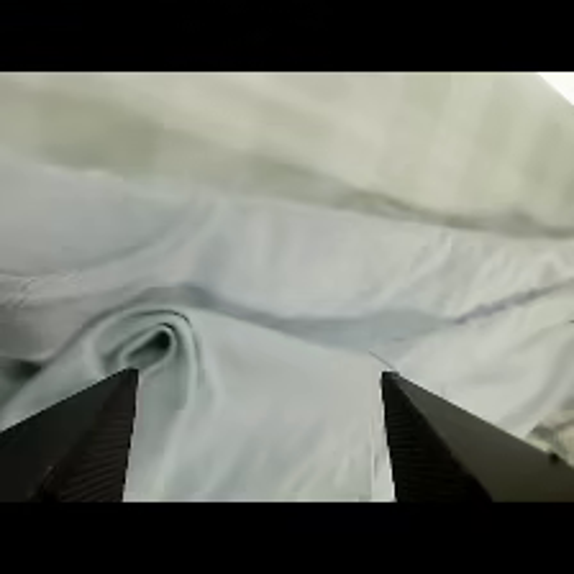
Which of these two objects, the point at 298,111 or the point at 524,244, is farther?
the point at 524,244

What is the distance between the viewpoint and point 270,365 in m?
0.280

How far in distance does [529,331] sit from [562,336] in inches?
3.00

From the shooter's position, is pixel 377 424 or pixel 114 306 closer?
pixel 114 306

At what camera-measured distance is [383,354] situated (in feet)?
1.131

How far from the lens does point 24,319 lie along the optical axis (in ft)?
0.633

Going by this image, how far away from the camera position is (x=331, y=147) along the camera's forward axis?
0.260m

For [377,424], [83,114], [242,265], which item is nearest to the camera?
[83,114]

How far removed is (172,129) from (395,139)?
0.411 ft

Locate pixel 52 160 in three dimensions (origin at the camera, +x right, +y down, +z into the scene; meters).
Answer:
(-0.064, -0.041, 0.182)

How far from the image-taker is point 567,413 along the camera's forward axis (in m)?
0.610

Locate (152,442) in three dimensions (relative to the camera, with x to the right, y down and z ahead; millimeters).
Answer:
(-46, 58, 246)

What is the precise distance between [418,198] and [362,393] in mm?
110

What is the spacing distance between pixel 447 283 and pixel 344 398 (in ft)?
0.322

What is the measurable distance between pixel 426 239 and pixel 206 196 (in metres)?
0.157

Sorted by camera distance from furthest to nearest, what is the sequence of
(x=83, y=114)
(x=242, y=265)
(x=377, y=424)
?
(x=377, y=424), (x=242, y=265), (x=83, y=114)

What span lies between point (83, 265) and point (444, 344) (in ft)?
0.855

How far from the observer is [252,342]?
267 millimetres

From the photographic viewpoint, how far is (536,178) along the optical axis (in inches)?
15.89

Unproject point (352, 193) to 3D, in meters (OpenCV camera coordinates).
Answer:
(0.038, -0.047, 0.280)

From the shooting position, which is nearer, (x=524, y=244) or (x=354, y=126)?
(x=354, y=126)

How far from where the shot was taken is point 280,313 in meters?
0.274

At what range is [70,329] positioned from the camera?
0.205 meters
